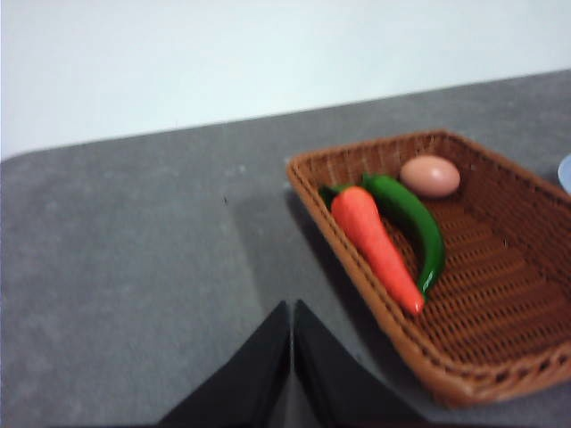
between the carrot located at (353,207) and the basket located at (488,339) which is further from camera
the carrot
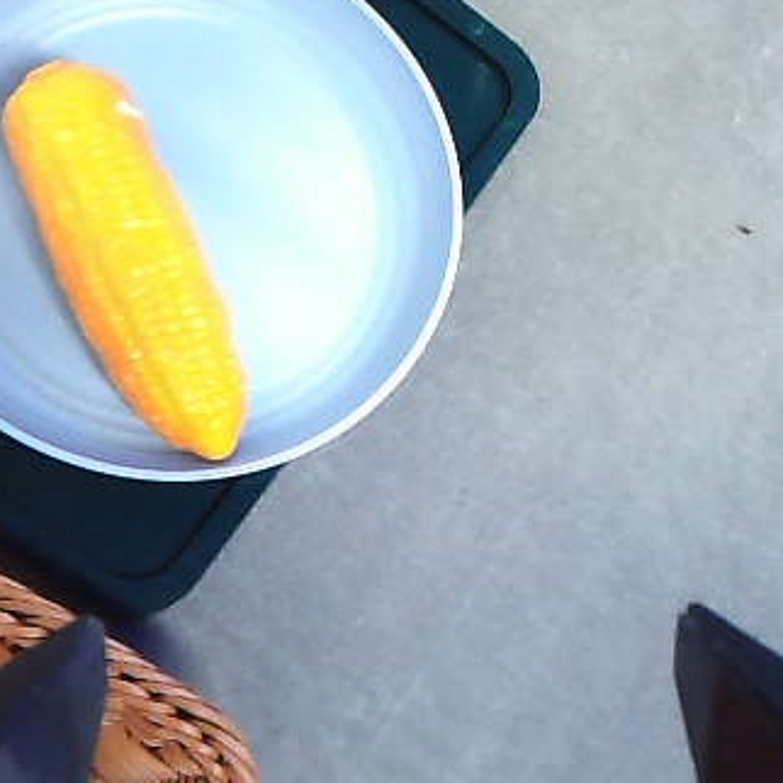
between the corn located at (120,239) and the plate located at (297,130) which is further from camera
the plate
